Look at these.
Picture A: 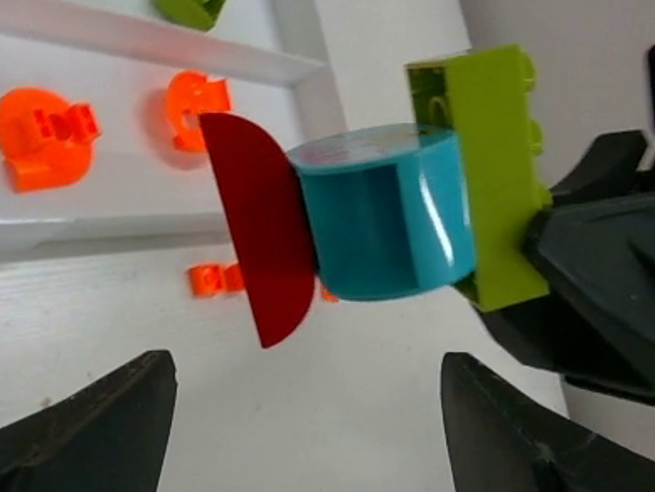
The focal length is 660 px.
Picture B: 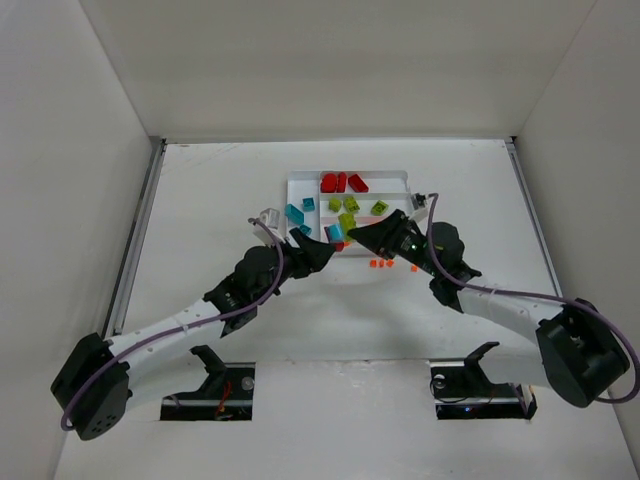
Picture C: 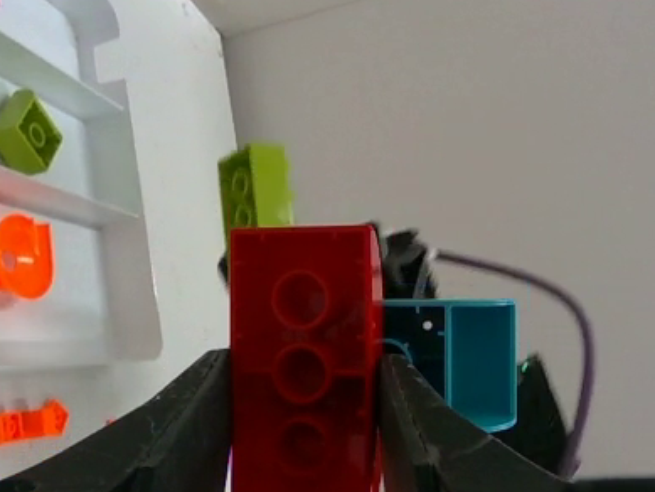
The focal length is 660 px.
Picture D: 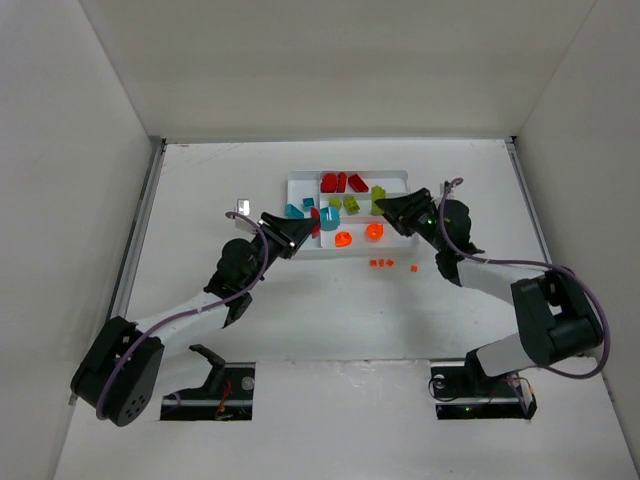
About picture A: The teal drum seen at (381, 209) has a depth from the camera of 14.8 cm.
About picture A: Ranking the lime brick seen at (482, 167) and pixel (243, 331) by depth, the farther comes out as pixel (243, 331).
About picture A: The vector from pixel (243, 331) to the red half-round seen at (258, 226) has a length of 21.6 cm.
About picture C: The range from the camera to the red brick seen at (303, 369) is 14.3 cm.
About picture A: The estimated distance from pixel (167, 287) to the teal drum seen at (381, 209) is 22.1 cm.
